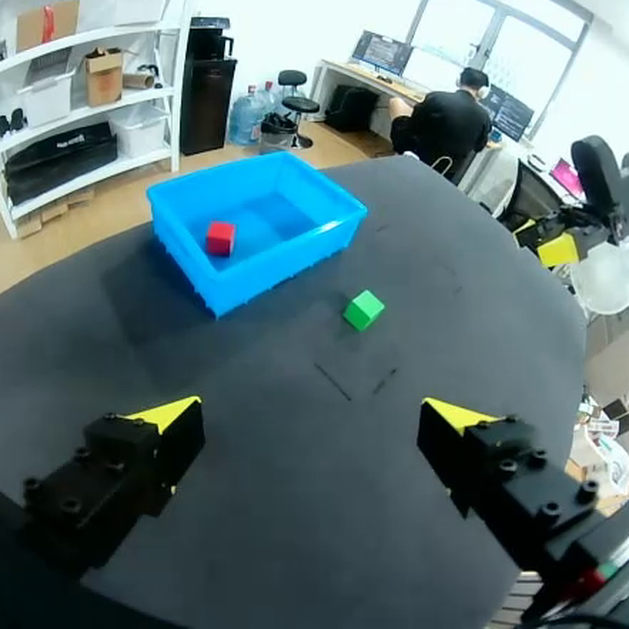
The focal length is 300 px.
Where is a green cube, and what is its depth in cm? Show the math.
Location: (364, 310)
Endpoints: (348, 324), (375, 297)
Apparent size = sqrt((375 - 348)^2 + (324 - 297)^2) = 38 px
Real size ≈ 4.3 cm
Depth = focal length * real size / apparent size = 300 * 4.3 / 38 = 33.9 cm
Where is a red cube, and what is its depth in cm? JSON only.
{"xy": [220, 236], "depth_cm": 32.8}
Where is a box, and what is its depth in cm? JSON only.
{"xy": [270, 266], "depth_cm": 30.3}
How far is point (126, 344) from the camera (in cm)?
25.6
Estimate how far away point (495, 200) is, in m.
2.483
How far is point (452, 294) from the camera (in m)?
0.425
